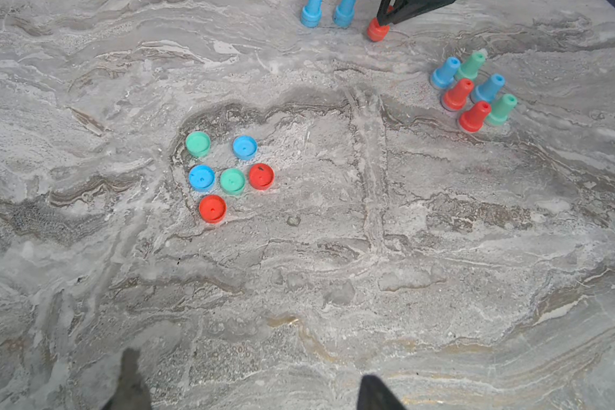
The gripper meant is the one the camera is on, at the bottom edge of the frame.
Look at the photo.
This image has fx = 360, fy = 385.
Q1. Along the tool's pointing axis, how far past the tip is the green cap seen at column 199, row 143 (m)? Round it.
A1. I'd say 0.31 m.

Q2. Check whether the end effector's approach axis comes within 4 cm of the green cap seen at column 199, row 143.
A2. No

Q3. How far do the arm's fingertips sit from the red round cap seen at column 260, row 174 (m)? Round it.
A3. Looks like 0.29 m.

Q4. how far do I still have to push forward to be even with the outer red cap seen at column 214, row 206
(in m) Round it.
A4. Something like 0.25 m.

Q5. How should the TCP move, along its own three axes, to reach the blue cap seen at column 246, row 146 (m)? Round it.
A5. It's 0.01 m left, 0.05 m down and 0.31 m forward in the gripper's frame.

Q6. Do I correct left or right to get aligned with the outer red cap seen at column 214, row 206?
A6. Left for the outer red cap seen at column 214, row 206.

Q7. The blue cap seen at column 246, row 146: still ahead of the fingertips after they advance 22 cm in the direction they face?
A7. Yes

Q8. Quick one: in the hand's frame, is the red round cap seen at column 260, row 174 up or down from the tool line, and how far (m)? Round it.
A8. Move 0.07 m down.

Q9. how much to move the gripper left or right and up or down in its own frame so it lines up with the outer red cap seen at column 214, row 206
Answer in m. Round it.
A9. Go 0.04 m left and 0.08 m down.

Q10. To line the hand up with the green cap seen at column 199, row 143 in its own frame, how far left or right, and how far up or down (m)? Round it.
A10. You'd move 0.06 m left and 0.04 m down.

